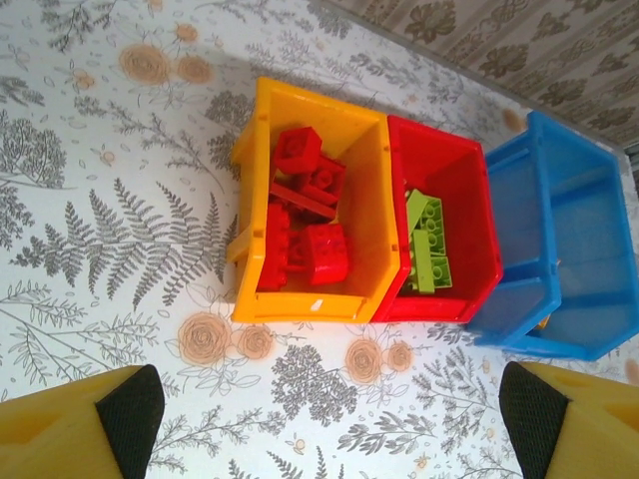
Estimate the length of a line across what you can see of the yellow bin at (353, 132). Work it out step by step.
True size ≈ 18.1 cm
Edge pixels: (312, 320), (314, 93)
Size in the image = √((314 − 312)² + (320 − 93)²) = 227 px
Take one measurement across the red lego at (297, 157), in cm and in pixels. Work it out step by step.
True size ≈ 3.8 cm
Edge pixels: (294, 129), (300, 173)
Size in the image = √((300 − 294)² + (173 − 129)²) = 44 px
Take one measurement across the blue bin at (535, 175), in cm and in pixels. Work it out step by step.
True size ≈ 24.5 cm
Edge pixels: (550, 356), (574, 134)
Size in the image = √((574 − 550)² + (356 − 134)²) = 223 px
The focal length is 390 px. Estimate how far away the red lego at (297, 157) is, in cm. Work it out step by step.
Distance = focal length × true size / size in the image = 390 × 3.8 / 44 = 33.7 cm
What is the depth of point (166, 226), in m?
0.309
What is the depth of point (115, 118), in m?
0.311
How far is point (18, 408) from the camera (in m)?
0.071
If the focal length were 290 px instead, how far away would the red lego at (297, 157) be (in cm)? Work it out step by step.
Distance = focal length × true size / size in the image = 290 × 3.8 / 44 = 25.0 cm
